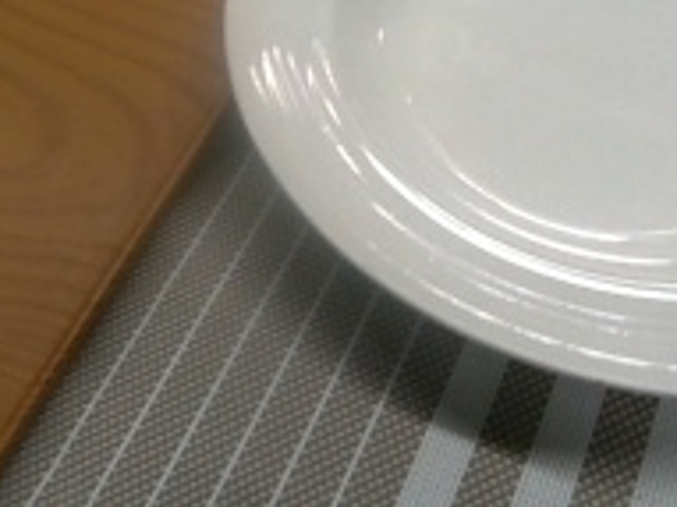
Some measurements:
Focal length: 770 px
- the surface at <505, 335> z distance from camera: 16.6 centimetres.
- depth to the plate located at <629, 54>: 23.4 centimetres.
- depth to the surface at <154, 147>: 22.3 centimetres.
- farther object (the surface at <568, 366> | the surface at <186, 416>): The surface at <186, 416>.
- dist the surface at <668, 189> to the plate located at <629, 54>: 4.6 centimetres.
